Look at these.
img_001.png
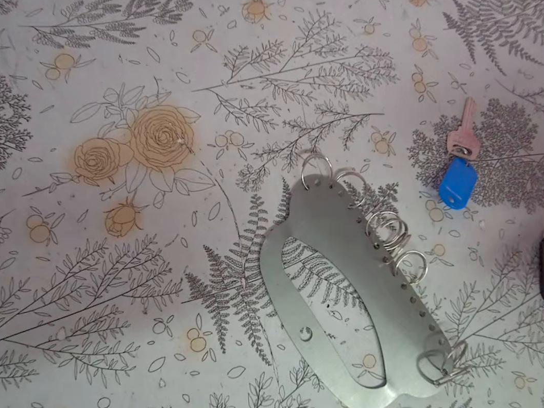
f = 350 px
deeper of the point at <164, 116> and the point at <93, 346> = point at <164, 116>
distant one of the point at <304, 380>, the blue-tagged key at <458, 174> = blue-tagged key at <458, 174>
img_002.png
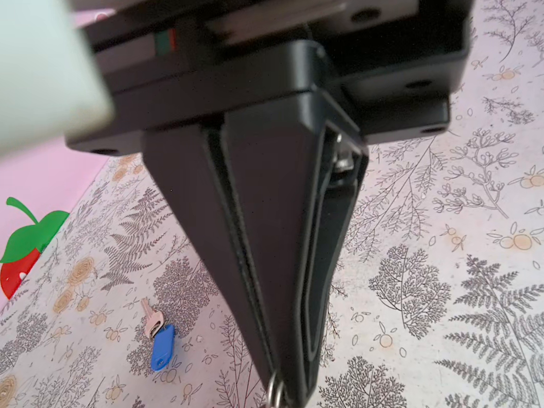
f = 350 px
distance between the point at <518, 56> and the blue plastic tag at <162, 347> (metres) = 0.456
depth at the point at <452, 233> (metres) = 0.277
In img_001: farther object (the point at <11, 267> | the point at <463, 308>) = point at <463, 308>
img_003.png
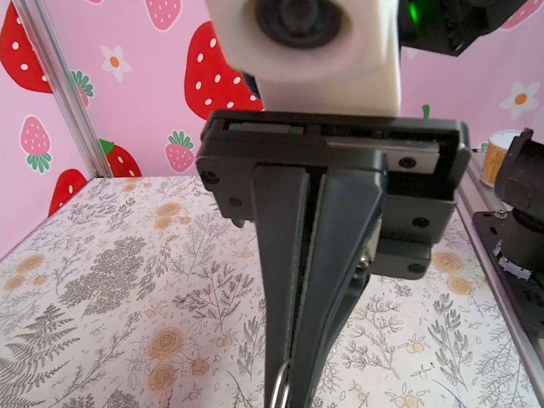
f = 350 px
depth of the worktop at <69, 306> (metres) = 0.456
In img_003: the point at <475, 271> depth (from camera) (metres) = 0.418
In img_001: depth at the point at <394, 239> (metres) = 0.236
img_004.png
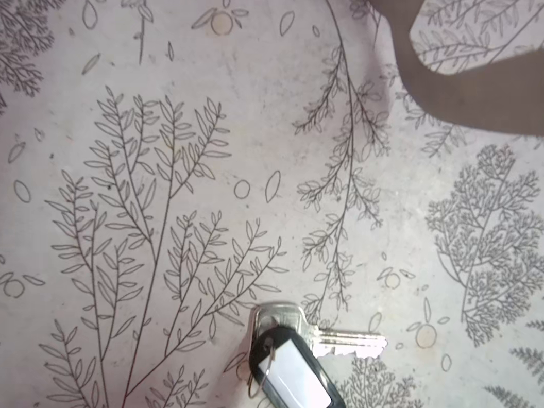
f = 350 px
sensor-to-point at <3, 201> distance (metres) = 0.117
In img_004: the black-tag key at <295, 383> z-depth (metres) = 0.122
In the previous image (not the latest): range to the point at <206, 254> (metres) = 0.509
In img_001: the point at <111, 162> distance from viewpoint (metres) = 0.222
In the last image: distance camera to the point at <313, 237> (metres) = 0.130
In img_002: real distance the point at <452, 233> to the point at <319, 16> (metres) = 0.252
